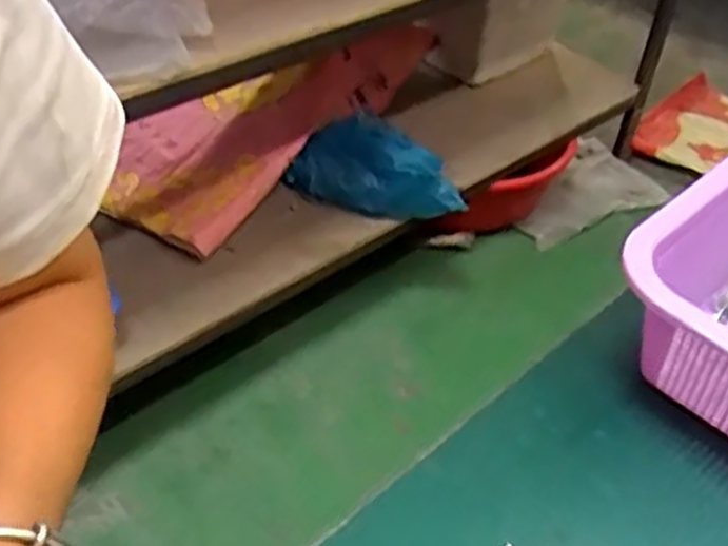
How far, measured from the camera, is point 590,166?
1.742 metres

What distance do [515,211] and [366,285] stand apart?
338mm

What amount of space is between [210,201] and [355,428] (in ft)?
1.364

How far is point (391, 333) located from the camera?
1404mm

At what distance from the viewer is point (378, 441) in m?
1.273

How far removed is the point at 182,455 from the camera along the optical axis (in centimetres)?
121.4

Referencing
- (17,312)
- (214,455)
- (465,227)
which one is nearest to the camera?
(17,312)

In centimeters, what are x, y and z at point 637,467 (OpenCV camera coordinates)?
(13.0, 9.3, 39.7)

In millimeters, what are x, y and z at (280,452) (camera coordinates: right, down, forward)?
(-126, 271, 1247)

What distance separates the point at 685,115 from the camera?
1843mm

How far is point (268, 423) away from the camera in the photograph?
127.2cm

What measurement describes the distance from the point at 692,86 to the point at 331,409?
1179mm

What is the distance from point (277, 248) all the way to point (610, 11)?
1.403 metres

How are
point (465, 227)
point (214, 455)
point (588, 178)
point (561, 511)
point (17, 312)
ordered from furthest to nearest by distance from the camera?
point (588, 178), point (465, 227), point (214, 455), point (561, 511), point (17, 312)

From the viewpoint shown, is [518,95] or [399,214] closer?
[399,214]

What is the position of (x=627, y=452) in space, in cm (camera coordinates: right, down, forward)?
(12.7, 8.7, 40.2)

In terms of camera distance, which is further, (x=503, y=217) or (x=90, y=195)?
(x=503, y=217)

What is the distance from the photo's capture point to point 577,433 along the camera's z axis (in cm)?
40.6

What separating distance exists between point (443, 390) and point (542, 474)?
965 mm

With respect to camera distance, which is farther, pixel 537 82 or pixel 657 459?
pixel 537 82

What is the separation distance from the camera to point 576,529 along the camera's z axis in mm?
369

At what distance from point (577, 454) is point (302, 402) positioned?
928 mm

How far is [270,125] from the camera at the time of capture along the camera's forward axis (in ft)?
4.669
